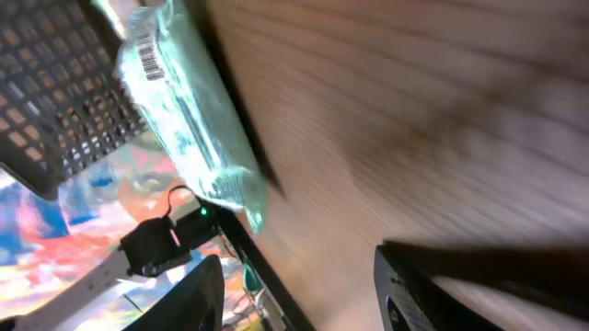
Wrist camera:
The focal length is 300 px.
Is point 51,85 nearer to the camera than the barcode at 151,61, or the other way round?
The barcode at 151,61 sits closer.
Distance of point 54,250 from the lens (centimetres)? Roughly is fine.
It's 100 cm away.
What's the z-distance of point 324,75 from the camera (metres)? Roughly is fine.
Around 0.07 m.
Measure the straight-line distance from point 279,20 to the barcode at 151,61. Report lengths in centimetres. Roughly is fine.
About 7 cm apart.
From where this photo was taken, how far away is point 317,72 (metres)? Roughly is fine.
0.07 m.
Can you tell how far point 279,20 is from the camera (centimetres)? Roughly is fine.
Looks like 8 cm.
